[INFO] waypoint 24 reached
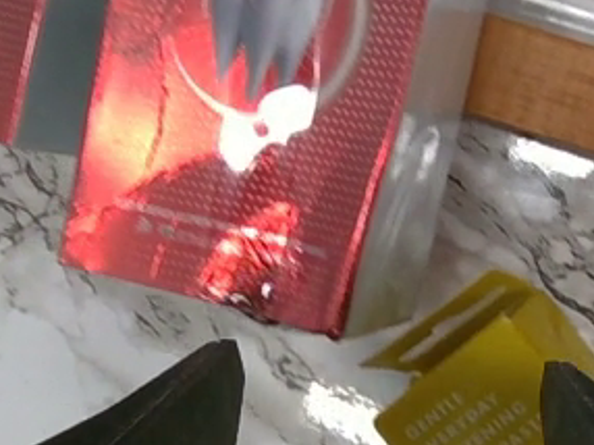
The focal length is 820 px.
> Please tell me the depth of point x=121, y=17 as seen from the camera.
0.146 m
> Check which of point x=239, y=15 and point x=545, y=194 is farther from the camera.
point x=545, y=194
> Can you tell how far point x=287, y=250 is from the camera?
0.134 m
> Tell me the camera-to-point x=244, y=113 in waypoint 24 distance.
0.138 m
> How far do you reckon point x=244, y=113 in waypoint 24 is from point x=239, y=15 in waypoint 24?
0.016 m
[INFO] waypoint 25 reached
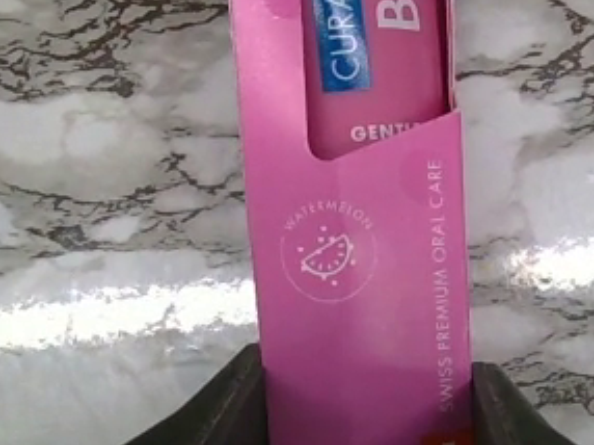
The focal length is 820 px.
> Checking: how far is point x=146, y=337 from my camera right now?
0.172 m
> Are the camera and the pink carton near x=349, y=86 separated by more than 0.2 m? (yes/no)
no
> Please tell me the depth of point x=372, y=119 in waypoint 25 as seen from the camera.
0.130 m
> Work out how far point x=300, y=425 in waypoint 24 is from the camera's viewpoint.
0.206 m
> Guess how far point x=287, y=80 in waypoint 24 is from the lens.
0.135 m
